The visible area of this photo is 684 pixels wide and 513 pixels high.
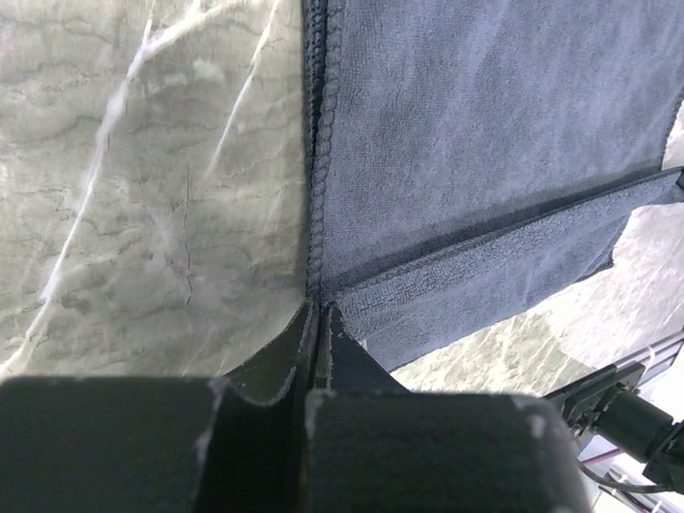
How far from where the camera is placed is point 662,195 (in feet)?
1.010

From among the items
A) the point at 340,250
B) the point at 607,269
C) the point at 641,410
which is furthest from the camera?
the point at 641,410

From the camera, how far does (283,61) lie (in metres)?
0.131

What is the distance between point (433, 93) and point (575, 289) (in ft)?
0.801

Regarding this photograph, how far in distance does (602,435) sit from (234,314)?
0.505m

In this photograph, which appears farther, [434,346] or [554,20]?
[434,346]

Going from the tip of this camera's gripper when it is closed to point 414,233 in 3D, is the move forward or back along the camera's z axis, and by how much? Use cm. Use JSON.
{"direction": "forward", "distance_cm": 3.9}

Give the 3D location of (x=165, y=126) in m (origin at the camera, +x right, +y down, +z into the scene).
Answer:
(-0.050, -0.038, 0.119)

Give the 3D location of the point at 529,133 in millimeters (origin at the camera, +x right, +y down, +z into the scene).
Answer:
(93, -62, 205)

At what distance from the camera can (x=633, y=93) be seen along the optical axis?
0.246 metres

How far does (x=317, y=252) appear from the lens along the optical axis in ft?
0.532

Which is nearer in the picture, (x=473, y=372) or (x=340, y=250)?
(x=340, y=250)

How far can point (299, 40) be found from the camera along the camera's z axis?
5.15 inches

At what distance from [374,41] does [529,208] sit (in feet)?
0.449

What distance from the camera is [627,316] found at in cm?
44.6

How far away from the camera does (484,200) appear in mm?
206

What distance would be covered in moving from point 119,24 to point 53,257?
65 mm

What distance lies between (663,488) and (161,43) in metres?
0.566

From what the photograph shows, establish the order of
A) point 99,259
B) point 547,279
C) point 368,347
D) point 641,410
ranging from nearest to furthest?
1. point 99,259
2. point 368,347
3. point 547,279
4. point 641,410

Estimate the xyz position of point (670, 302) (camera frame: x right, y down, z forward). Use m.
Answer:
(0.421, 0.056, 0.527)

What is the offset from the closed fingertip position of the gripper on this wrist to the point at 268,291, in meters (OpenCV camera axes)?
(-0.022, -0.005, 0.013)

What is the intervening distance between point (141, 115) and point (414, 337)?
16.4 cm

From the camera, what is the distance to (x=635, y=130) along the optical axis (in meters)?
0.264

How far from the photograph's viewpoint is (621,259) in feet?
1.196

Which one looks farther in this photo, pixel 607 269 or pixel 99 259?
pixel 607 269

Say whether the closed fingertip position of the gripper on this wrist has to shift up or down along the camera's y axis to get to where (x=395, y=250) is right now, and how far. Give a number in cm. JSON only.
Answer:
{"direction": "up", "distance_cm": 2.1}

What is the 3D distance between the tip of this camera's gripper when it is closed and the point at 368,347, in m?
0.062
